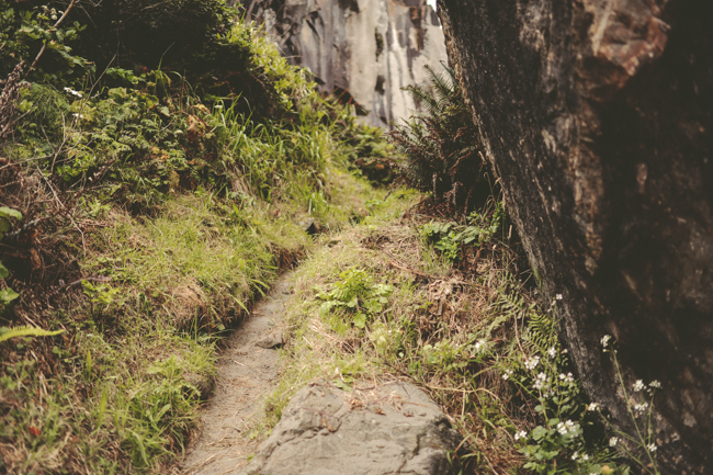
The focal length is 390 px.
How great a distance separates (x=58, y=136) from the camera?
10.6 feet

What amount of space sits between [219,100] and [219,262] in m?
2.37

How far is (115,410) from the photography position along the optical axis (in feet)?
7.45

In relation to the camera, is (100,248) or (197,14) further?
(197,14)

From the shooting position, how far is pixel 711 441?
1806 mm

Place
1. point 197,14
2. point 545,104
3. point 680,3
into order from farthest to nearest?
point 197,14
point 545,104
point 680,3

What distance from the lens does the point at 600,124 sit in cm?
170

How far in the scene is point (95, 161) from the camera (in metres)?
3.36

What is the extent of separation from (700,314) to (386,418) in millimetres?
1623

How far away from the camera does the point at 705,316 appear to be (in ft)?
5.78

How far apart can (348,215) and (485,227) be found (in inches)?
95.3

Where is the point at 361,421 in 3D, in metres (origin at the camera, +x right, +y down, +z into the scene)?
(0.03, 1.05, 2.25)

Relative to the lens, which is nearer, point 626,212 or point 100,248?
point 626,212

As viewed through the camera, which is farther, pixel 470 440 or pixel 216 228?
pixel 216 228

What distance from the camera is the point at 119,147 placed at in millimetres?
3539

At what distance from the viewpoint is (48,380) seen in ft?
6.93

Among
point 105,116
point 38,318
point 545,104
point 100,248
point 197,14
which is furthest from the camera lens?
point 197,14

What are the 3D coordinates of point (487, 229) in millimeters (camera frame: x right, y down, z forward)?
(1084, -63, 3250)

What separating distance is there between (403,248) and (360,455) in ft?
6.40

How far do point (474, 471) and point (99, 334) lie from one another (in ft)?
8.15

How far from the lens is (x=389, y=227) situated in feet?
13.2

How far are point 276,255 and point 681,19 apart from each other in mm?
3732

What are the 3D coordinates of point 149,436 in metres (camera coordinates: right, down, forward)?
(-1.24, 1.19, 2.36)
